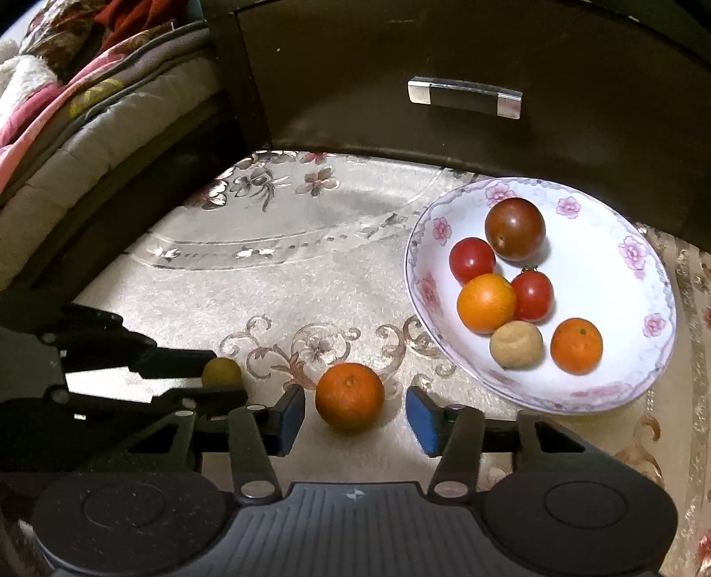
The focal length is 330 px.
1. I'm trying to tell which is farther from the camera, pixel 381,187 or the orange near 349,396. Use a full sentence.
Measured from the camera, the farther of pixel 381,187 and the orange near 349,396 is pixel 381,187.
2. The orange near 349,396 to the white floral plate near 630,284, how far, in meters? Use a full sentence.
The actual distance between the orange near 349,396 and the white floral plate near 630,284 is close to 0.201 m.
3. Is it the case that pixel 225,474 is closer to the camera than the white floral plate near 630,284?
yep
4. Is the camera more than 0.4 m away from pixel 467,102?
nope
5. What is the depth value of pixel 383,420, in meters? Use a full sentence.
Seen from the camera, pixel 383,420 lies at a depth of 0.170 m.
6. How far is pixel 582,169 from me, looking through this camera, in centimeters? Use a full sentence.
From the lens, pixel 582,169 is about 20.8 cm away.
